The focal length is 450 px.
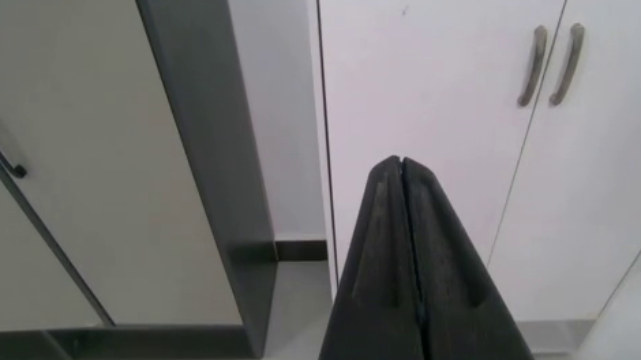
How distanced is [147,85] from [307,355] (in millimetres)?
660

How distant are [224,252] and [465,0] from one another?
0.500 metres

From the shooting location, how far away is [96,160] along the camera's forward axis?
1.966 ft

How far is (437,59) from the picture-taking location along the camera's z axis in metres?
0.477

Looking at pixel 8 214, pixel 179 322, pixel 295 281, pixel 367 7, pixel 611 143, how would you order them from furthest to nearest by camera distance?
pixel 295 281, pixel 179 322, pixel 8 214, pixel 611 143, pixel 367 7

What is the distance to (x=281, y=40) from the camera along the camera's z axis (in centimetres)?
77.4

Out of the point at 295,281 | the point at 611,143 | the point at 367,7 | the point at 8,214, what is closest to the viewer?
the point at 367,7

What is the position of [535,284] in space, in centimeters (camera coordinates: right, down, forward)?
(36.9, 18.0, 73.7)

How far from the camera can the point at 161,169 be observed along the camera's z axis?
603 mm

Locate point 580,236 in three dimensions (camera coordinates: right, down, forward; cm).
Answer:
(39.7, 8.7, 65.0)

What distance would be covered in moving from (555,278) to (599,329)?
1.110 feet

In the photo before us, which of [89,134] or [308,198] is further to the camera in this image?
[308,198]

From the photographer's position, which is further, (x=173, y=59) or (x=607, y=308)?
(x=607, y=308)

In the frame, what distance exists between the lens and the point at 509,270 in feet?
2.343

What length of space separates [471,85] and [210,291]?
21.46 inches

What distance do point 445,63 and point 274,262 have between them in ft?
2.394

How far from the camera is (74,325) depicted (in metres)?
0.869

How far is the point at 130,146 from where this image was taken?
1.909ft

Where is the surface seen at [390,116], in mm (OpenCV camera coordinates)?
(83, -75, 529)

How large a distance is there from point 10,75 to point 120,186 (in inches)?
6.90

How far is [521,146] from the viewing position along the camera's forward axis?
1.799 feet

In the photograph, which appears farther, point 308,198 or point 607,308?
point 308,198

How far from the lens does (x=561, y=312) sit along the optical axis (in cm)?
79.3
